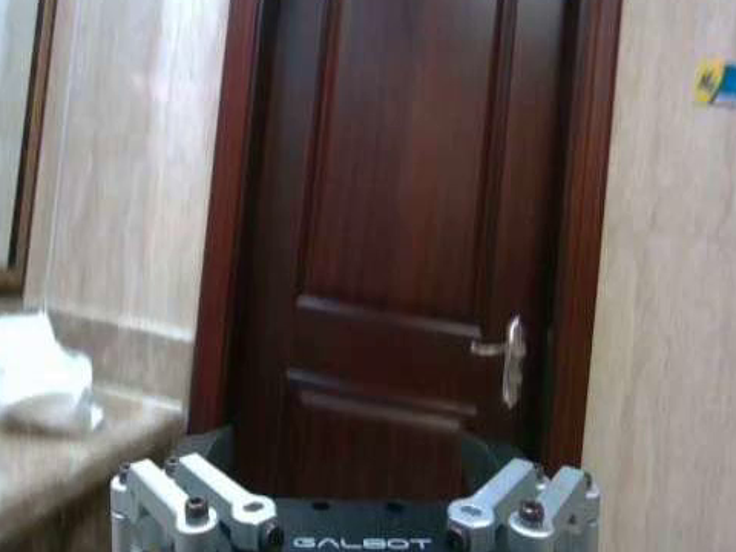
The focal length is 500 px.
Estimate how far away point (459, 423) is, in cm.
108.6
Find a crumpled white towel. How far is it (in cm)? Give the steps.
Position in the image: (31, 379)
Endpoints: (32, 428), (46, 314)
Apparent size = √((46 - 32)² + (428 - 314)²) = 115 px
Physical size ≈ 17.5 cm
Distance = focal length · physical size / apparent size = 500 · 17.5 / 115 = 76.1 cm
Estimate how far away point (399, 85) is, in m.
1.14
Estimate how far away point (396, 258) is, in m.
1.12
